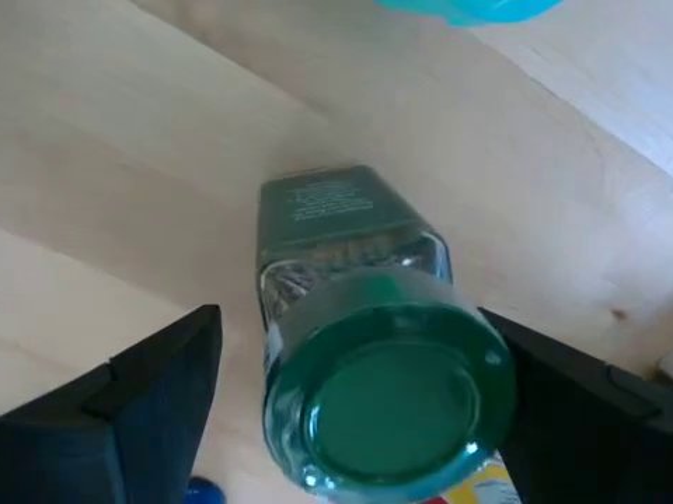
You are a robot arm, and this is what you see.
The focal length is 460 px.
[request] how far r the fingers from the green-lidded jar
I need it in cm. Reply in plain English.
[reply] The green-lidded jar is 3.7 centimeters away.
